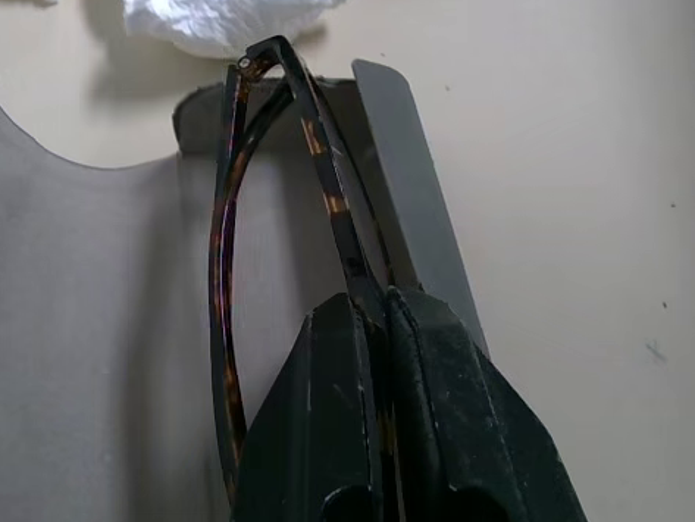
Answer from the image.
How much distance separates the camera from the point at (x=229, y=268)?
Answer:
~12.1 centimeters
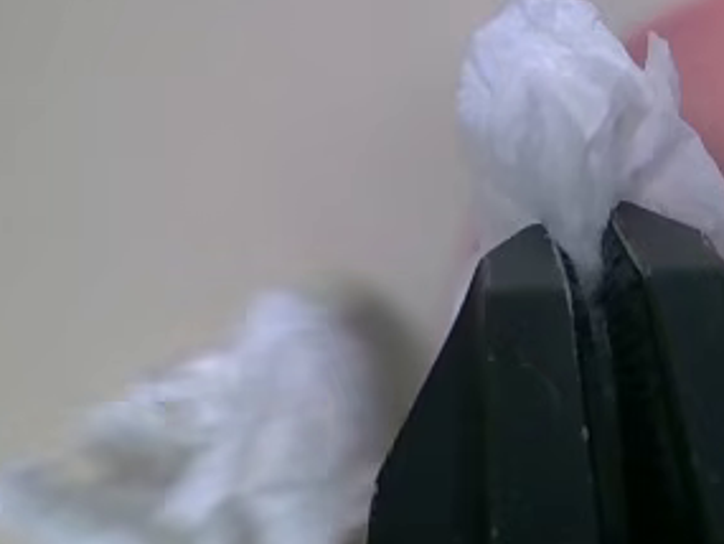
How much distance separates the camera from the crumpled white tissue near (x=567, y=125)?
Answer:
~9.5 centimeters
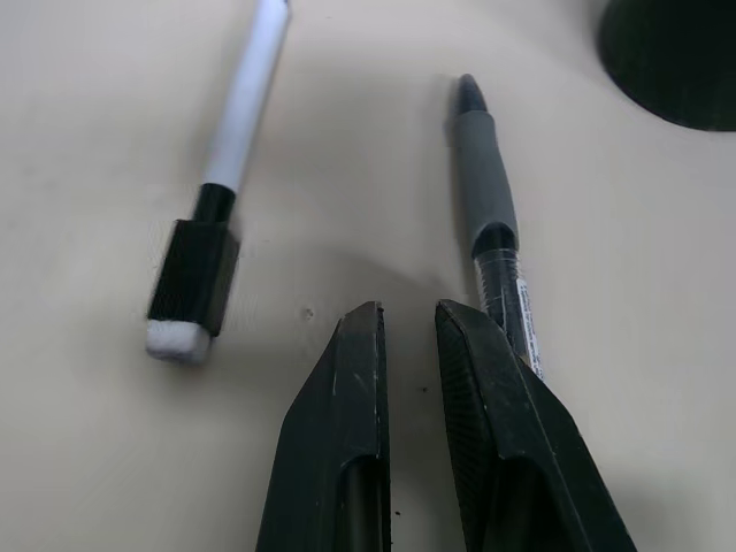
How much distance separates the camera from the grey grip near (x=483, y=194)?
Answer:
~10.7 centimeters
